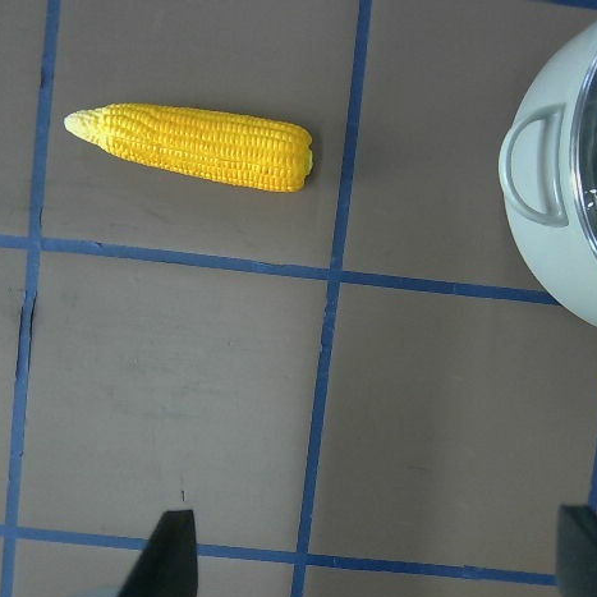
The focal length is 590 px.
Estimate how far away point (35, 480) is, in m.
0.482
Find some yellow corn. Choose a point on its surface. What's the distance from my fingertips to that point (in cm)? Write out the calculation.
Where the fingertips would meet: at (371, 521), depth ~ 16.0 cm
Yellow corn: at (215, 146), depth ~ 42.3 cm
Forward = object depth - fingertip depth = 42.3 - 16.0 = 26.3 cm
Right of the fingertips ~ -9.2 cm
Down from the fingertips ~ -17.3 cm
Distance = sqrt(forward**2 + right**2 + down**2) = sqrt(26.3**2 + (-9.2)**2 + (-17.3)**2) = 32.8 cm
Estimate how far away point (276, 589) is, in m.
0.495
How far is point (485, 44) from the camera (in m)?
0.467
